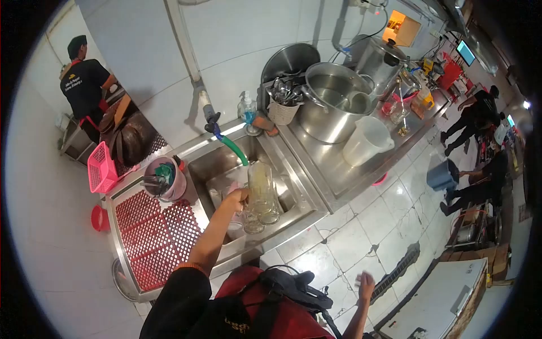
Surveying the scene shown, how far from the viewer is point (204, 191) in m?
0.953

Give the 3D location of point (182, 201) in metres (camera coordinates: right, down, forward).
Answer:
(-0.383, 0.124, 0.670)

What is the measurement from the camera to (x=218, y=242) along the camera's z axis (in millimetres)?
435

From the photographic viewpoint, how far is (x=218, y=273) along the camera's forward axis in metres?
0.568

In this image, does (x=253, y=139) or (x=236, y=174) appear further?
(x=236, y=174)

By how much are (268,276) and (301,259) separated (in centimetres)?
111.3

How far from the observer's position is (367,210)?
5.062 ft

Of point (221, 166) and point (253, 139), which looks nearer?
point (253, 139)

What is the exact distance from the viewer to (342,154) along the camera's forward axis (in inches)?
30.31

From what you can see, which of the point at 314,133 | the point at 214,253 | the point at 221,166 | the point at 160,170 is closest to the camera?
the point at 214,253

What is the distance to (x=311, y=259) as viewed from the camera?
1394 mm

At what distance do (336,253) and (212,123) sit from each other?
149.7 centimetres

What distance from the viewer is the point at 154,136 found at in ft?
2.495

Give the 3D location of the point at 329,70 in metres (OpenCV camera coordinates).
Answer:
(0.259, -0.465, 0.661)

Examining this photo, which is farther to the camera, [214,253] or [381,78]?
[381,78]

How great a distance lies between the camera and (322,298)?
40.5cm

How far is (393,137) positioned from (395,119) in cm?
13.8

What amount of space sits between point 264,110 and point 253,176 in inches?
15.21

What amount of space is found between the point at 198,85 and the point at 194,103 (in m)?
0.117

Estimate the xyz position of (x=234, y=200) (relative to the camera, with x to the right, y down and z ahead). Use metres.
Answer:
(-0.117, 0.085, 0.527)

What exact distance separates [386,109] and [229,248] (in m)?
1.172

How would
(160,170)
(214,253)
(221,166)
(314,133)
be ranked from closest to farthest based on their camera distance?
(214,253) → (160,170) → (314,133) → (221,166)

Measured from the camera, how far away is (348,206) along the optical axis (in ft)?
5.073
